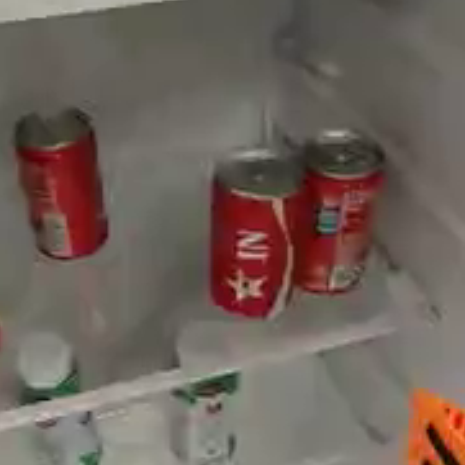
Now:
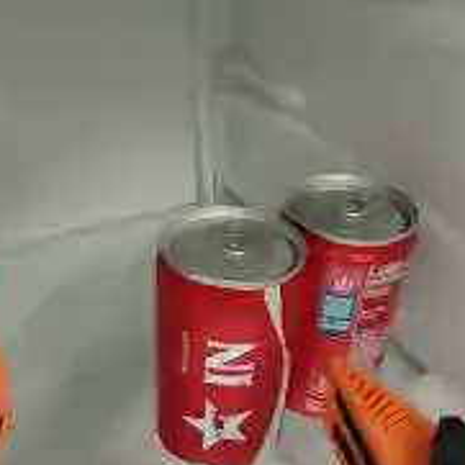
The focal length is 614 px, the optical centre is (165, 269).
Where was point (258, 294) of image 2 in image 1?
[269, 202]
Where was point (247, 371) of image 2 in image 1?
[263, 250]
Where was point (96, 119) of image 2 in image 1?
[184, 76]
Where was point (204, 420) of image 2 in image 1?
[237, 281]
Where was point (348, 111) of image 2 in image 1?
[361, 82]
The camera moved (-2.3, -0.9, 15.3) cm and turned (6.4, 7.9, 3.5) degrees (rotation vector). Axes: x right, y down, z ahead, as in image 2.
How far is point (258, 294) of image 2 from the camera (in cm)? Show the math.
Same point in image 1: (269, 202)
Lens distortion: small
Corrected for the turn = (269, 202) rotated by (-6.4, -7.9, -3.5) degrees = (181, 268)
Parallax in x = 181 − 258 = -77 px
Pixels from centre = 181 − 165 = 16 px
Depth = (focal length × move right − pixels from centre × move ahead) / parallax = (614 × (-2.3) − 16 × 15.3) / (-77) = (-1412.2 − 244.8) / (-77) = -1657 / (-77) = 21.5 cm
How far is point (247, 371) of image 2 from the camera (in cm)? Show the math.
Same point in image 1: (263, 250)
Lens distortion: small
Corrected for the turn = (263, 250) rotated by (-6.4, -7.9, -3.5) degrees = (178, 315)
Parallax in x = 178 − 247 = -69 px
Pixels from centre = 178 − 165 = 13 px
Depth = (focal length × move right − pixels from centre × move ahead) / parallax = (614 × (-2.3) − 13 × 15.3) / (-69) = (-1412.2 − 198.9) / (-69) = -1611.1 / (-69) = 23.3 cm
